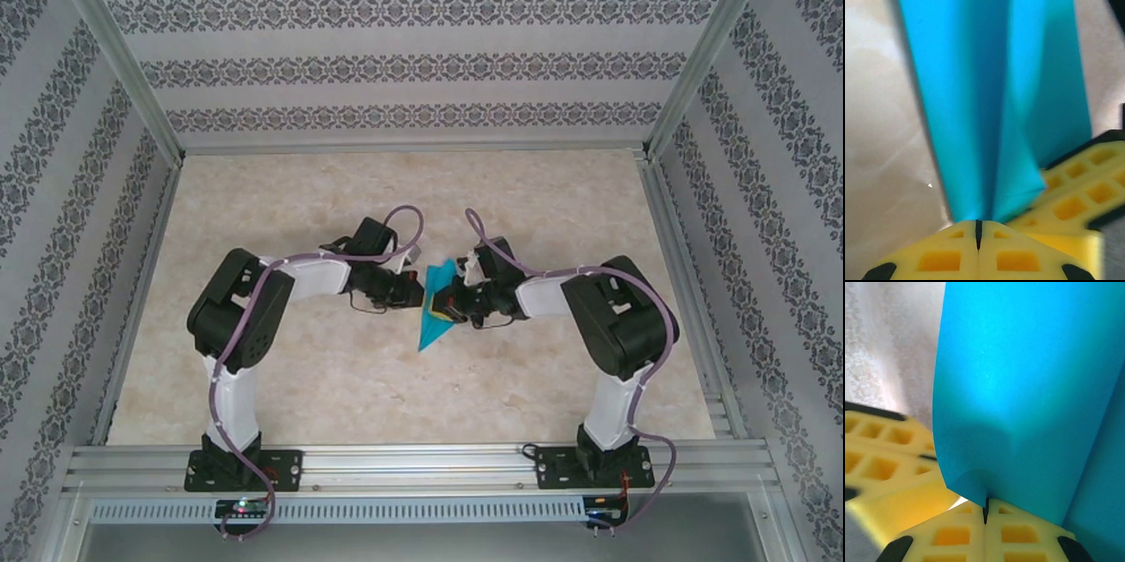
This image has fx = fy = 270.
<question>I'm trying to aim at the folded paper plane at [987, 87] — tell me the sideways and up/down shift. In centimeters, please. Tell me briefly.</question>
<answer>Correction is 0.3 cm right and 4.4 cm up.</answer>
